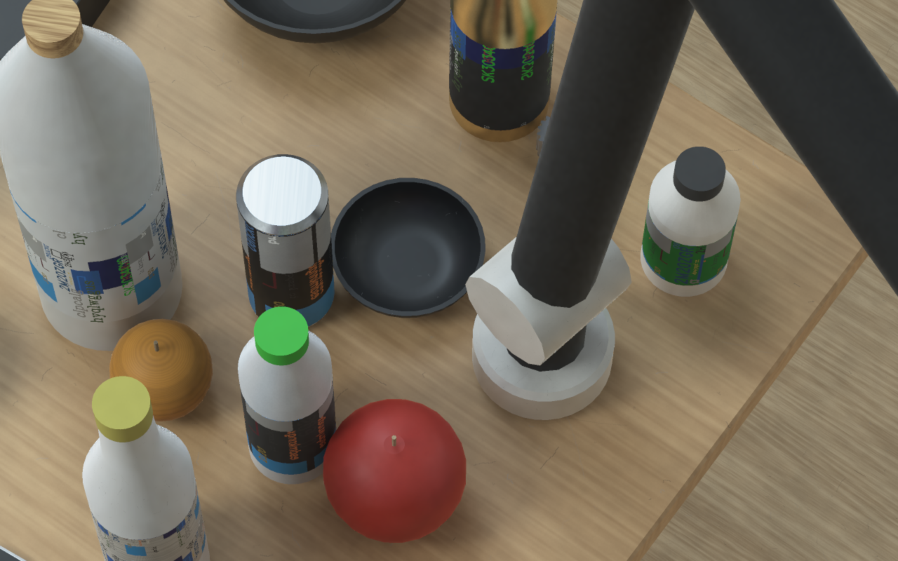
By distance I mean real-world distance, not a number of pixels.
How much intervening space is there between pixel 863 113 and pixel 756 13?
6.2 centimetres

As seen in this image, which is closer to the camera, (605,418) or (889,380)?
(605,418)

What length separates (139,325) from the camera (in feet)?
5.431

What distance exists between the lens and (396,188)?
1729 millimetres

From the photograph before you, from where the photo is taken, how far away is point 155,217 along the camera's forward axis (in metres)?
1.596

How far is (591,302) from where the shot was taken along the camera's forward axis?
5.213 feet

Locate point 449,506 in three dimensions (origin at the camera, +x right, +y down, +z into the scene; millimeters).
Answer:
(0, 130, 1605)

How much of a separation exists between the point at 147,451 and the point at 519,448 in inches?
11.49

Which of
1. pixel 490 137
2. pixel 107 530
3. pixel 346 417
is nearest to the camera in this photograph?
pixel 107 530

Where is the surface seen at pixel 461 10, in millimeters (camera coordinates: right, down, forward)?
(7, -160, 1655)

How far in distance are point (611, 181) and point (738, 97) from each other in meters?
1.275

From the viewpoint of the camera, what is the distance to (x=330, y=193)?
5.742ft

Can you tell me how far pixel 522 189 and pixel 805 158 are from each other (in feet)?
1.868

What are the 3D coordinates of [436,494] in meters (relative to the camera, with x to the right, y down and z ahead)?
(-0.007, 0.123, 1.592)

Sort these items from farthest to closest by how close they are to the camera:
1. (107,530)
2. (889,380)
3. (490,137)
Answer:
(889,380) → (490,137) → (107,530)

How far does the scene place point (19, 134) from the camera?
1.489 metres

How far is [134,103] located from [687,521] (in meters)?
1.091

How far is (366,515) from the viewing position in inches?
62.72

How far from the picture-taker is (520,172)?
5.768 feet

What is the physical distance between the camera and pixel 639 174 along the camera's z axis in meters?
1.758

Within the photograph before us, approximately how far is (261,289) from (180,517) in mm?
192

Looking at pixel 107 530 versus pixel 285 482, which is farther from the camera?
pixel 285 482
